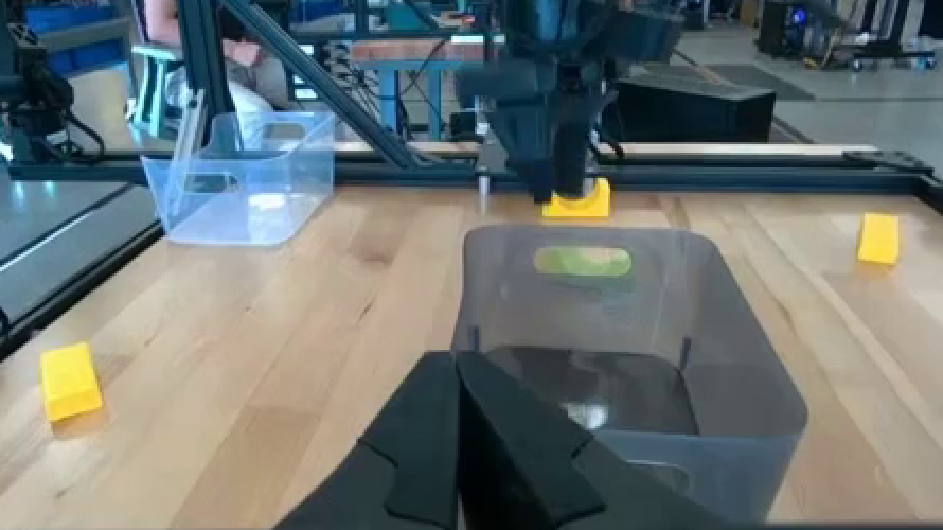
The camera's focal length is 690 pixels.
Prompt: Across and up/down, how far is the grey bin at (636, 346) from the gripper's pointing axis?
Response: right: 13.6 cm; down: 13.7 cm

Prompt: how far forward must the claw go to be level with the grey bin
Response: about 28.7 cm

